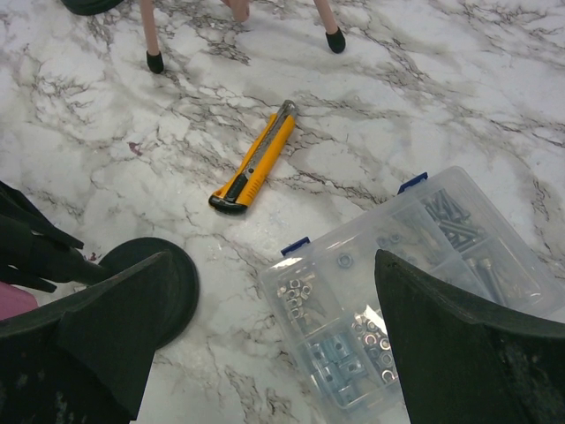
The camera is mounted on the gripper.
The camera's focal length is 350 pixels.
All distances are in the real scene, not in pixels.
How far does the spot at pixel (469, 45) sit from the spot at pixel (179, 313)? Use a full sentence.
The spot at pixel (469, 45) lies at a distance from the spot at pixel (179, 313) of about 42.5 cm.
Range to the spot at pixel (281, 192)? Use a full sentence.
Measured from the camera, the spot at pixel (281, 192) is 36.0 cm away.
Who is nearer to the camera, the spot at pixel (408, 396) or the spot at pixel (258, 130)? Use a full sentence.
Between the spot at pixel (408, 396) and the spot at pixel (258, 130), the one closer to the camera is the spot at pixel (408, 396).
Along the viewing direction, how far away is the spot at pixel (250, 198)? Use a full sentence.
The camera depth at the spot at pixel (250, 198) is 34.8 cm.
